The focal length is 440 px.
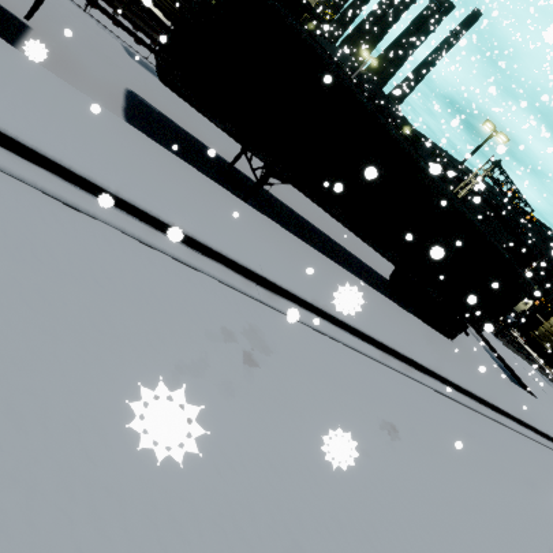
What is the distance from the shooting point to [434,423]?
9.21m

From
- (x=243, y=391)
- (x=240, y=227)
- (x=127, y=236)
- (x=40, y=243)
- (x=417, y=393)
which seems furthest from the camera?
(x=417, y=393)

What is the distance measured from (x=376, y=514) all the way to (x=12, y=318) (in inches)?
179

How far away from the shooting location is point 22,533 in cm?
269

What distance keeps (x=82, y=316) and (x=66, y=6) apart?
442 inches

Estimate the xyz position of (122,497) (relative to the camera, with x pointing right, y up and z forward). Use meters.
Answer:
(-1.10, -1.57, 3.27)

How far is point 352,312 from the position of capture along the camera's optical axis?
2370 mm

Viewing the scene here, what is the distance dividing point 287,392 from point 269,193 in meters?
9.44

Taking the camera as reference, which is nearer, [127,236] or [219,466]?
[219,466]

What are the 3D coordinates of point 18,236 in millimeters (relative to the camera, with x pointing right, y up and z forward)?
(-2537, 402, 4313)

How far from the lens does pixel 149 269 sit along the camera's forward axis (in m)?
5.57

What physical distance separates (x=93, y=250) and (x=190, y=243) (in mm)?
1782

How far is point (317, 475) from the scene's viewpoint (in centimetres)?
512

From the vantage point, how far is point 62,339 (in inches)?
151

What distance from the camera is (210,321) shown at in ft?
18.9

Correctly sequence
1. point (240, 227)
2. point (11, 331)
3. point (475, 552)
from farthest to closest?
point (240, 227) → point (475, 552) → point (11, 331)

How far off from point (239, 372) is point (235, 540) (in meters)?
1.98

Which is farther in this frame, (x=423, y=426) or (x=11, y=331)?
(x=423, y=426)

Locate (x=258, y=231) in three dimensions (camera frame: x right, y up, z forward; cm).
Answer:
(-36, 95, 897)

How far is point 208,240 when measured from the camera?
22.1 ft

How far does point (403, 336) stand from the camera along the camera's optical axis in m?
11.4

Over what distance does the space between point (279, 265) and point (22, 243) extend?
4.82 metres

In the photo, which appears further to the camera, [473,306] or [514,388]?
[514,388]
